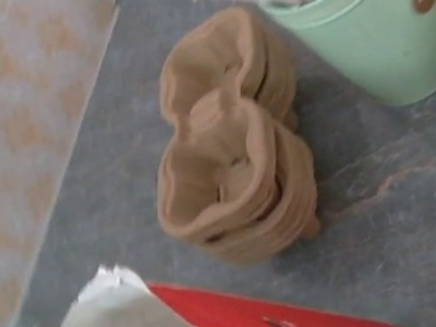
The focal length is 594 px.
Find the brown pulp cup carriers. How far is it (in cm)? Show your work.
Pixel: (233, 159)
Edge pixels: (229, 8), (240, 262)
Size in the image = √((240 - 229)² + (262 - 8)²) = 254 px
Physical size ≈ 22.0 cm
Distance = focal length · physical size / size in the image = 594 · 22.0 / 254 = 51.4 cm
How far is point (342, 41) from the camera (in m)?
0.415
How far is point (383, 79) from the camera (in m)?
0.462
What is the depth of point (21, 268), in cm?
79.2
